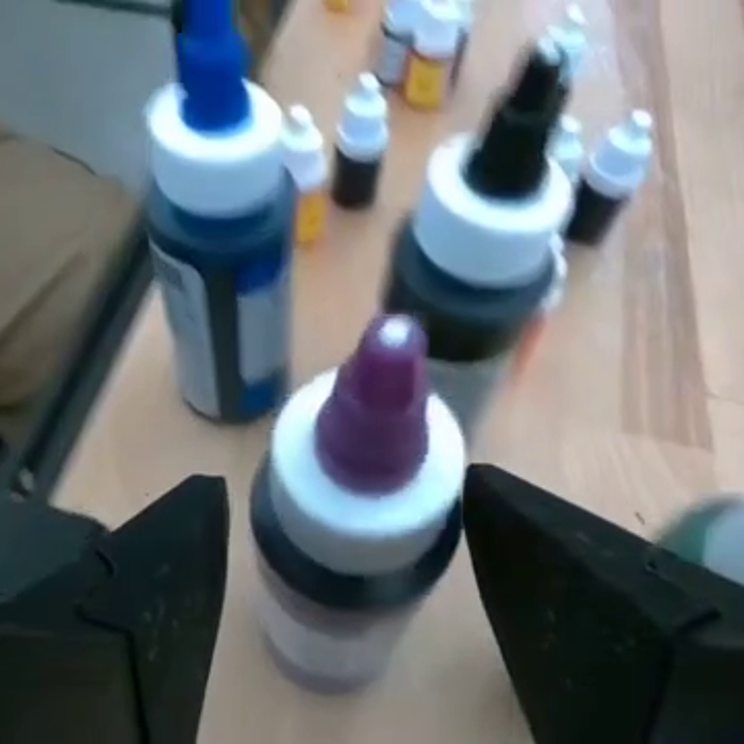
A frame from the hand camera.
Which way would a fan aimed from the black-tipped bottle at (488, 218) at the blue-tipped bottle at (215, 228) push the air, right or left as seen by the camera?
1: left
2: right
1: left
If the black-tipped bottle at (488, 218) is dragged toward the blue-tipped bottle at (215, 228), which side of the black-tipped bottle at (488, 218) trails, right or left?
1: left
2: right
2: right
